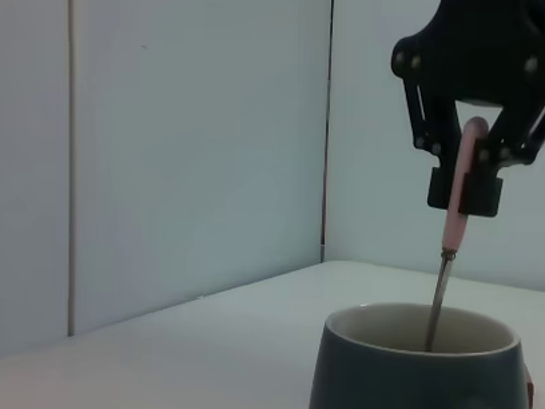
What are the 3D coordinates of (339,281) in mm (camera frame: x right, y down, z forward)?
(70, 79, 840)

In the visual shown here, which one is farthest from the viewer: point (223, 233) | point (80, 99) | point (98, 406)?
point (223, 233)

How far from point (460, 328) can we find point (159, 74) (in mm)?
407

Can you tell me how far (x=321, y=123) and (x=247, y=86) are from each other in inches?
6.42

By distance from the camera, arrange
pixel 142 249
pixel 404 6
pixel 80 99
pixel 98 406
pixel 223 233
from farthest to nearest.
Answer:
pixel 404 6
pixel 223 233
pixel 142 249
pixel 80 99
pixel 98 406

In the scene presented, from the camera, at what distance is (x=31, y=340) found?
58.2 centimetres

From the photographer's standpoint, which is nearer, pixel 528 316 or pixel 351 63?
pixel 528 316

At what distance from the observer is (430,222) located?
2.929 ft

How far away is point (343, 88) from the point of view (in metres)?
0.934

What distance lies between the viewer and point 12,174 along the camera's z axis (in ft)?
1.815

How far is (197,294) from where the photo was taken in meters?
0.747

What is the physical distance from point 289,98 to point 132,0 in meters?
0.260

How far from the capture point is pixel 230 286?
0.791 metres

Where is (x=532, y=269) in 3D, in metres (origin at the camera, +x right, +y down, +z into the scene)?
(0.267, 0.067, 0.839)

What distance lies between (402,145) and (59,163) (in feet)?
1.427

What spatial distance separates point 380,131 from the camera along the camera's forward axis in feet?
3.002

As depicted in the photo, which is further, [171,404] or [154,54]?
[154,54]

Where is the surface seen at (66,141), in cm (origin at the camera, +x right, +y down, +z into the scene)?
(-14.9, -4.6, 59.1)

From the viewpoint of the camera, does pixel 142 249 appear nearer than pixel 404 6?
Yes

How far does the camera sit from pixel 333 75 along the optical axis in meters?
0.938

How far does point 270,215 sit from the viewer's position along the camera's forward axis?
0.849 meters

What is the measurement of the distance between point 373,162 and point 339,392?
2.096ft

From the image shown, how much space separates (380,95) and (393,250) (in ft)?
0.577
